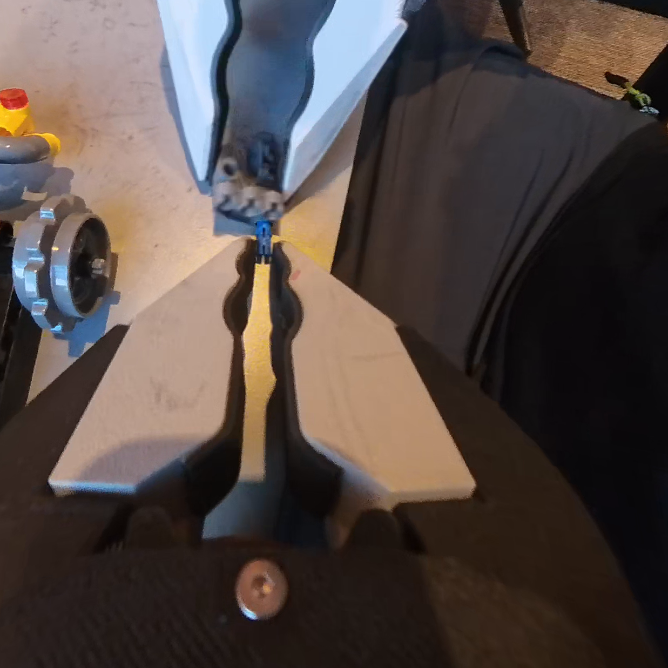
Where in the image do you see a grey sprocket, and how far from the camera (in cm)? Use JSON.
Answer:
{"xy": [64, 262], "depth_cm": 10.1}

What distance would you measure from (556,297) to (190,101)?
19.9 cm

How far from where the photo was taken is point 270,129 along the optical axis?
6.21 inches

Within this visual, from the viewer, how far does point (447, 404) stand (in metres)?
0.083

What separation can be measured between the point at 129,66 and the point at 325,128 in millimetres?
88

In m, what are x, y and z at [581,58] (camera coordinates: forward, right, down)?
(1.080, 0.579, -0.672)

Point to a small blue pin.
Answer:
(261, 244)

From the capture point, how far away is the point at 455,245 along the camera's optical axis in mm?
265

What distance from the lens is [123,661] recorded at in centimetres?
4.6

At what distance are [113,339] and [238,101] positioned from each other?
0.384ft

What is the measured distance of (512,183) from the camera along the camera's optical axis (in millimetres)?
276

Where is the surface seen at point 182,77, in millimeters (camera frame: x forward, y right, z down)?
(119, -47, -79)

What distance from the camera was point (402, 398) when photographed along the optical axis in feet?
0.272

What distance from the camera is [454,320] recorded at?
0.261 m

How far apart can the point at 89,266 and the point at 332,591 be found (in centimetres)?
10.5

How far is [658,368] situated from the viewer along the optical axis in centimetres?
18.7
